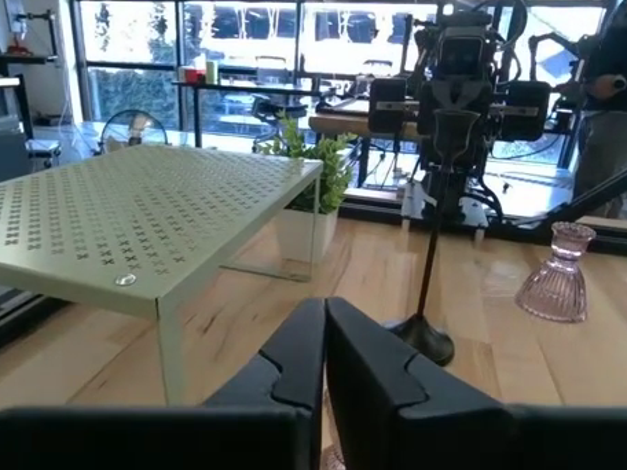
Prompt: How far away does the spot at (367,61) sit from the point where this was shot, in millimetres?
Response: roughly 4077 mm

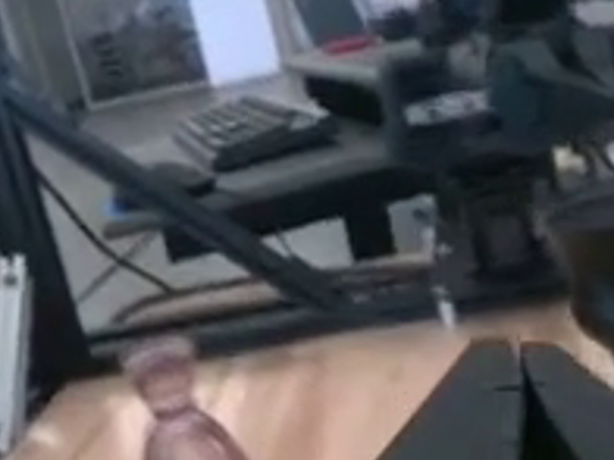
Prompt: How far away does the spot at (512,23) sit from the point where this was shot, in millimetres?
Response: roughly 540 mm

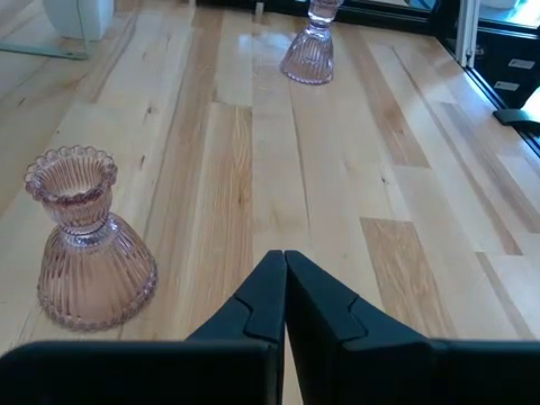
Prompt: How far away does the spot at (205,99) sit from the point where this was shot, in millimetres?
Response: roughly 393 mm

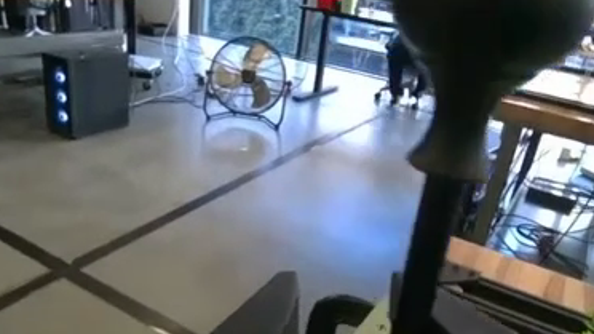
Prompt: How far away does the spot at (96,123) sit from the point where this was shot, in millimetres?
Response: roughly 3351 mm

